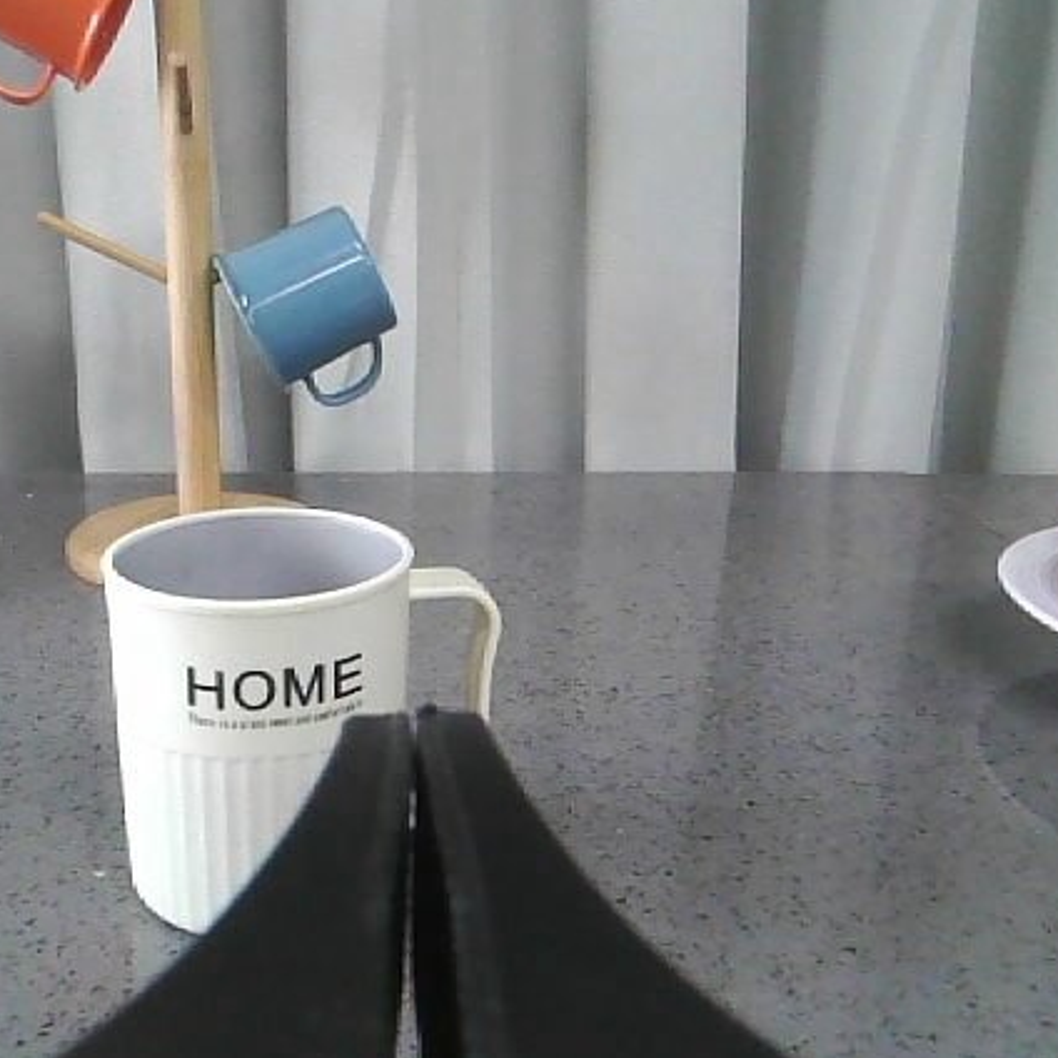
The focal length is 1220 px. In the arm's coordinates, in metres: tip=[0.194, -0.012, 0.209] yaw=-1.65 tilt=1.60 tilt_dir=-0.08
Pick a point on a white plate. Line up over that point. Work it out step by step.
White plate: pixel (1034, 577)
Spot straight below the gripper: below the picture
Gap right in the picture ≈ 0.237 m
Gap up in the picture ≈ 0.347 m
Picture right, in the arm's axes = (cos(yaw), sin(yaw)) = (cos(-1.65), sin(-1.65)) = (-0.079, -0.997)
Picture up, in the arm's axes = (-sin(yaw), cos(yaw)) = (0.997, -0.079)
Move = gap right * picture right + gap up * picture up = 0.237 * (-0.079, -0.997) + 0.347 * (0.997, -0.079) = (0.327, -0.264) m
Target = tip + move = (0.194, -0.012) + (0.327, -0.264) = (0.521, -0.276) m
Distance to move = sqrt(0.327^2 + (-0.264)^2) = 0.420 m
Lined up to begin with (within 0.02 m)? 0.420 >= 0.02, so no
